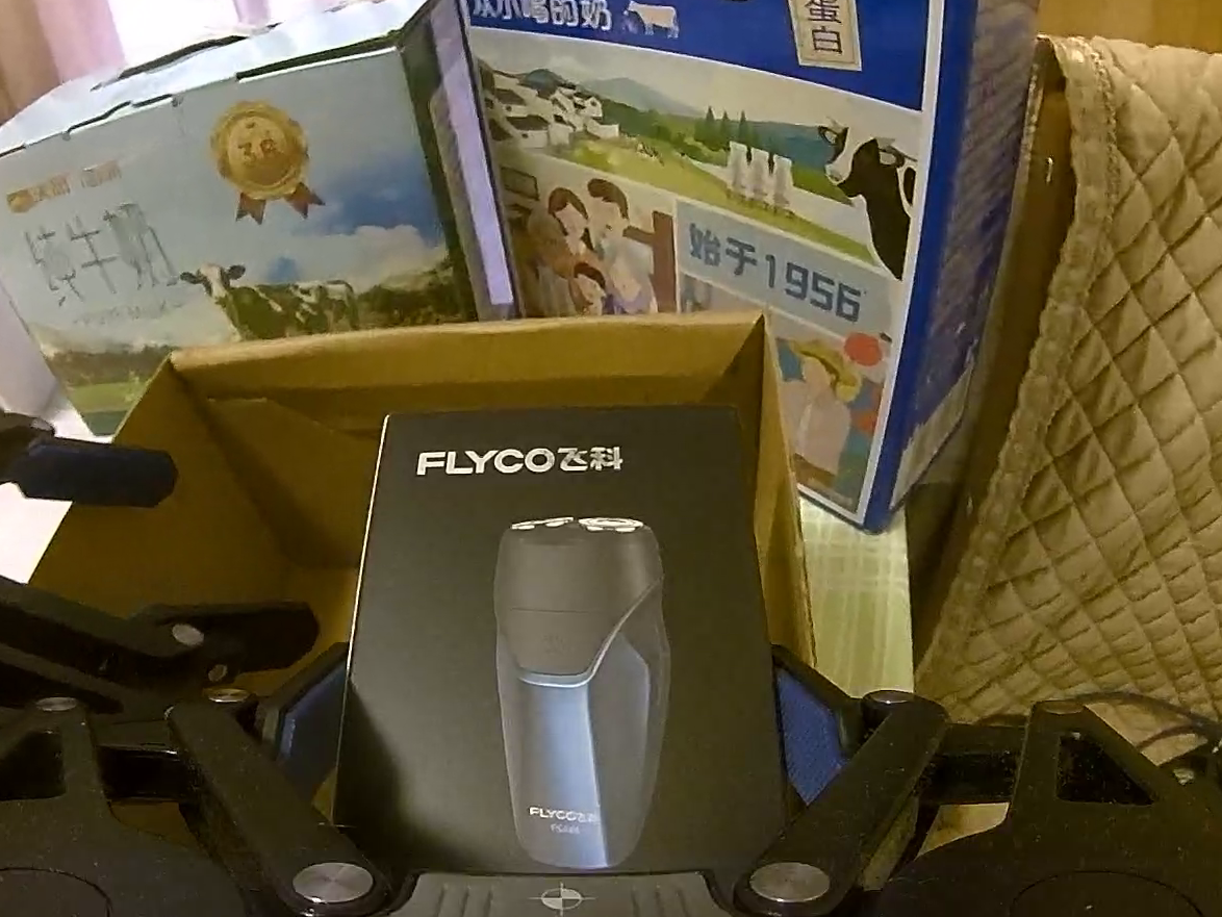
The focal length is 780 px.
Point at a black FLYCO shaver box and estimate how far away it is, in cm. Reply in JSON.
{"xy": [564, 697], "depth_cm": 11.9}
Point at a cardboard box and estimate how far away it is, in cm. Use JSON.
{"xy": [281, 181], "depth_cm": 30.2}
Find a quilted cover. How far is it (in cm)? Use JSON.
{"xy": [1184, 529], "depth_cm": 37.2}
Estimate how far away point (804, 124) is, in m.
0.221
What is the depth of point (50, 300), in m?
0.359
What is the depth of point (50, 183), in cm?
30.3
